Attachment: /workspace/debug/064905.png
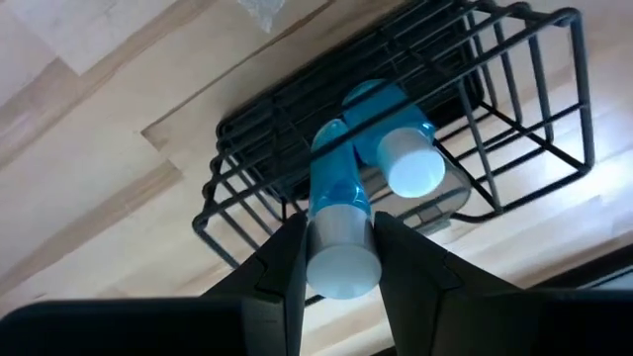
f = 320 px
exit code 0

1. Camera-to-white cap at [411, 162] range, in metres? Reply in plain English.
The distance from the camera to the white cap at [411, 162] is 0.101 m.
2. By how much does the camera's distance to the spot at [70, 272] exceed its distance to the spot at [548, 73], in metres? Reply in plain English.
From the camera, the spot at [70, 272] is more distant than the spot at [548, 73] by 0.059 m.
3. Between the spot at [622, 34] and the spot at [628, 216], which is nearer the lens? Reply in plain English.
Of the two, the spot at [628, 216] and the spot at [622, 34], the one nearest the camera is the spot at [622, 34].
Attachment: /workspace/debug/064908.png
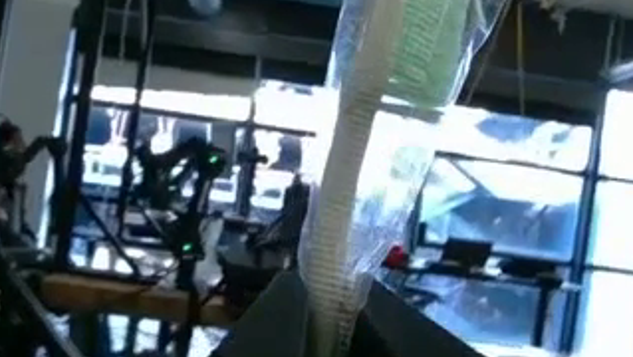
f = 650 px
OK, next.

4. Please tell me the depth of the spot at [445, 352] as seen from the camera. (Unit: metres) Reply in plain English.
The picture puts the spot at [445, 352] at a depth of 0.076 m.
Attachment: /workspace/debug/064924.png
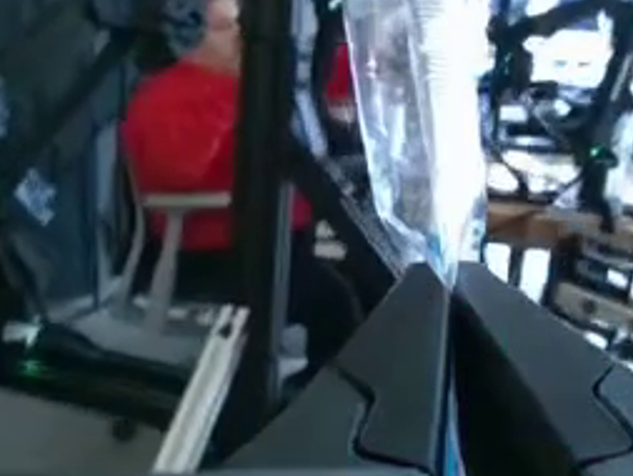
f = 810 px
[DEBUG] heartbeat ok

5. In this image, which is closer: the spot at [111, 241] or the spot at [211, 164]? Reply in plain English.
Of the spot at [111, 241] and the spot at [211, 164], the one in front from the camera's view is the spot at [211, 164].
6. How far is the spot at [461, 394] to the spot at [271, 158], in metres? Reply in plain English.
distance from the spot at [461, 394] to the spot at [271, 158] is roughly 0.477 m
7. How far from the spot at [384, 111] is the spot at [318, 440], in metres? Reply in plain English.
The spot at [318, 440] and the spot at [384, 111] sit about 0.060 m from each other.
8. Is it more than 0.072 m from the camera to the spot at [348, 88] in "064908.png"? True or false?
True.
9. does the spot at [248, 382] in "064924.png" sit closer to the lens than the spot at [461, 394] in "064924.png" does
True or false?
False.
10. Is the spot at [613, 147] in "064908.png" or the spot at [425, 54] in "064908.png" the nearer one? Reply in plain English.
Of the spot at [613, 147] in "064908.png" and the spot at [425, 54] in "064908.png", the one in front from the camera's view is the spot at [425, 54] in "064908.png".
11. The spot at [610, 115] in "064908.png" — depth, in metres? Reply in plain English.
The camera is separated from the spot at [610, 115] in "064908.png" by 4.611 m.
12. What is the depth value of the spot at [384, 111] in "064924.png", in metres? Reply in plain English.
Along the camera's viewing axis, the spot at [384, 111] in "064924.png" is 0.113 m out.
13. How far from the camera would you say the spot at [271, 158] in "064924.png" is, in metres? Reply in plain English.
The spot at [271, 158] in "064924.png" appears at a camera distance of 0.565 m.
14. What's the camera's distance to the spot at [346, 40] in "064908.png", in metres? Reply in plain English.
Relative to the camera, the spot at [346, 40] in "064908.png" sits at a depth of 0.113 m.
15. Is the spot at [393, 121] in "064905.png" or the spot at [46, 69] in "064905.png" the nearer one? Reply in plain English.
Between the spot at [393, 121] in "064905.png" and the spot at [46, 69] in "064905.png", the lens is nearest to the spot at [393, 121] in "064905.png".
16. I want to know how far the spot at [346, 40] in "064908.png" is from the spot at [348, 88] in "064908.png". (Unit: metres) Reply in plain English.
As the crow flies, the spot at [346, 40] in "064908.png" to the spot at [348, 88] in "064908.png" is 0.009 m.
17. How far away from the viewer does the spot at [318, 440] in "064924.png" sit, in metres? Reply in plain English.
The distance between the lens and the spot at [318, 440] in "064924.png" is 0.064 m.
